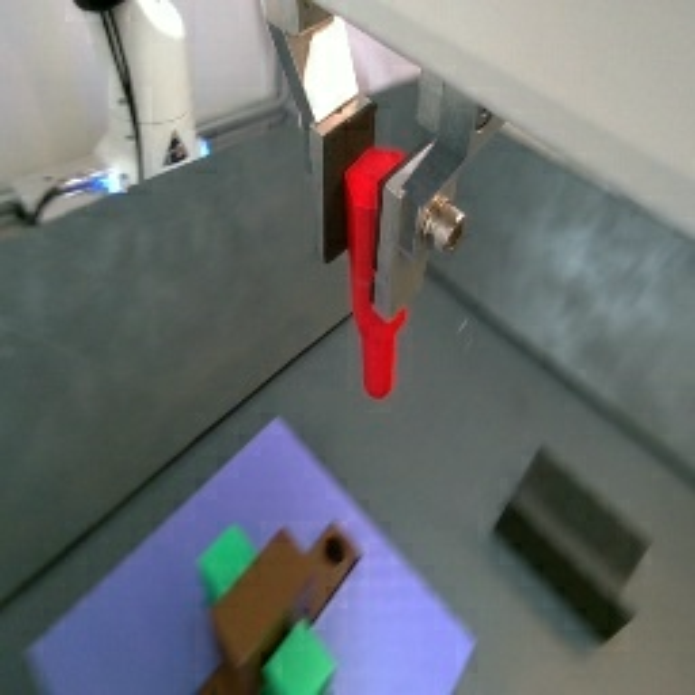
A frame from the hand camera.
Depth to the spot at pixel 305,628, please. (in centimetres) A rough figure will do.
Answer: 27 centimetres.
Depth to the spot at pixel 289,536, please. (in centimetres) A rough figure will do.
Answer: 27 centimetres.
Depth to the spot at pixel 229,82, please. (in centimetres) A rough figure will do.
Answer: 100 centimetres.
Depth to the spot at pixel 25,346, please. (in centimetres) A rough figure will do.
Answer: 37 centimetres.
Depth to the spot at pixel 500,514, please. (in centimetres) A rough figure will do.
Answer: 46 centimetres.
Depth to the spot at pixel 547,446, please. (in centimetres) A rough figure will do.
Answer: 52 centimetres.
